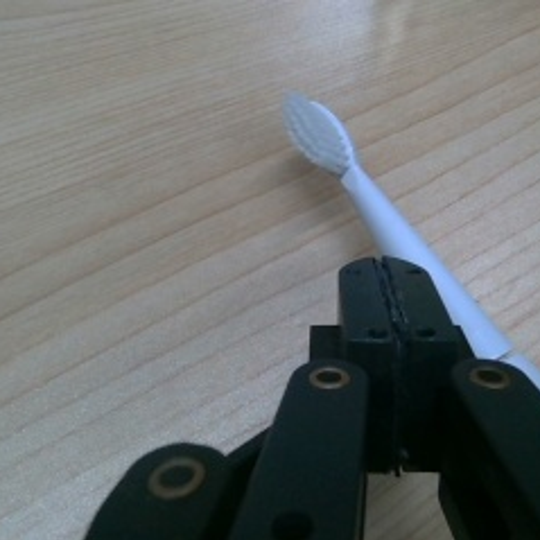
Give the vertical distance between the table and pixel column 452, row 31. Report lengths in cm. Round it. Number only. 0
